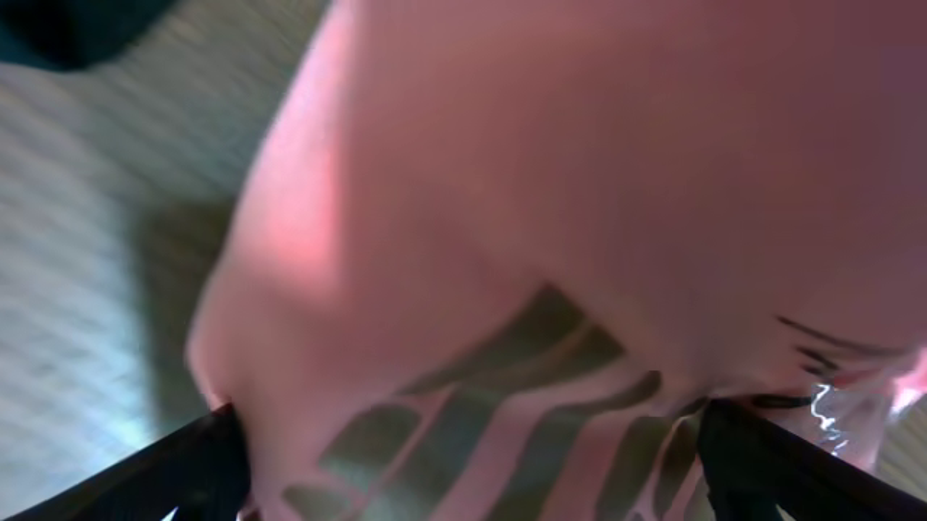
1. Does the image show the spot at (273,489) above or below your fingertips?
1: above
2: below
2
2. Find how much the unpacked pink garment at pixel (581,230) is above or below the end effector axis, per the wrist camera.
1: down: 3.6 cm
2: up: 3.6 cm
2
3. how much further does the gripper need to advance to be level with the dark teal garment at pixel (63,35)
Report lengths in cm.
1.3 cm
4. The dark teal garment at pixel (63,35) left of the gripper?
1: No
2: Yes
2
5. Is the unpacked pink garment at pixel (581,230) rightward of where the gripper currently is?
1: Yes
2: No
1
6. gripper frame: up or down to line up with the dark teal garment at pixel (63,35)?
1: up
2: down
1
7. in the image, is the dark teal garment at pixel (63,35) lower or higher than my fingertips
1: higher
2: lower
1
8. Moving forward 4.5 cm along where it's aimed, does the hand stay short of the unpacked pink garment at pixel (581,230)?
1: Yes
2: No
2
